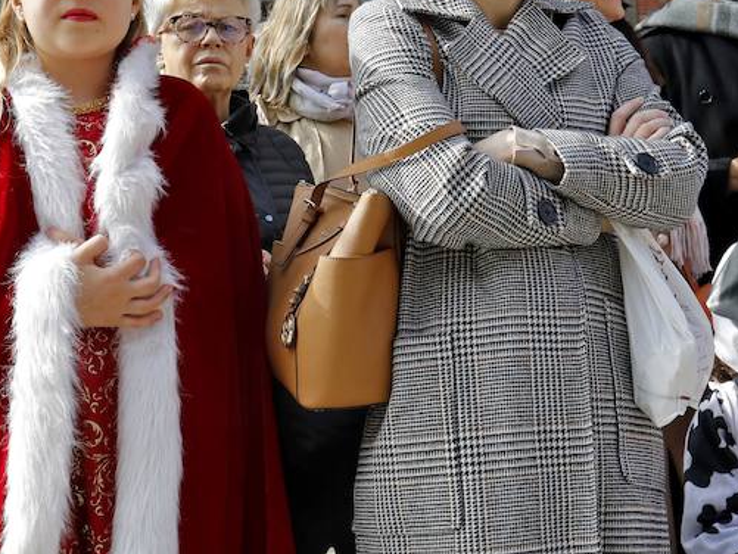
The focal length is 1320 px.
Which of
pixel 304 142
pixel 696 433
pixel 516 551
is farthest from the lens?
pixel 304 142

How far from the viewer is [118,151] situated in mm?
2316

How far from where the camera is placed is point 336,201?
7.76ft

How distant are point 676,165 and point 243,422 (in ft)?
2.88

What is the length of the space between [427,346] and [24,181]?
0.77 metres

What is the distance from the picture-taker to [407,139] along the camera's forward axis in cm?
225

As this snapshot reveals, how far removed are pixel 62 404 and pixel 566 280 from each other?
887mm

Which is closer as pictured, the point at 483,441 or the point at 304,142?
the point at 483,441

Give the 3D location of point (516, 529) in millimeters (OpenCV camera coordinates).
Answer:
(243, 419, 2209)

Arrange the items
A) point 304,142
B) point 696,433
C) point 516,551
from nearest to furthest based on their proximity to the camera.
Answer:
1. point 516,551
2. point 696,433
3. point 304,142

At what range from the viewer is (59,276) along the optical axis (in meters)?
2.19

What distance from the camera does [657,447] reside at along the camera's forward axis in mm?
2417

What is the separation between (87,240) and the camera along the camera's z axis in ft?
7.40

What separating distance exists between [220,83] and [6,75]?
3.85ft

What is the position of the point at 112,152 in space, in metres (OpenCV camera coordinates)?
(-0.45, -0.22, 2.31)

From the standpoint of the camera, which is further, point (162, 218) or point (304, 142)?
point (304, 142)

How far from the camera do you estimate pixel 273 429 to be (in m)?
2.41

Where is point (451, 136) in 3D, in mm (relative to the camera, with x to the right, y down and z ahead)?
(137, -236, 2225)

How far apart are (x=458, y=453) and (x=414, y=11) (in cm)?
81

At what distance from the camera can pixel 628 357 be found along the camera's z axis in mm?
2367

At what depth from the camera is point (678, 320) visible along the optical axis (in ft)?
7.43

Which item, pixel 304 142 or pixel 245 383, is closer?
pixel 245 383

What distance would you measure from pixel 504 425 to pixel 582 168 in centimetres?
45
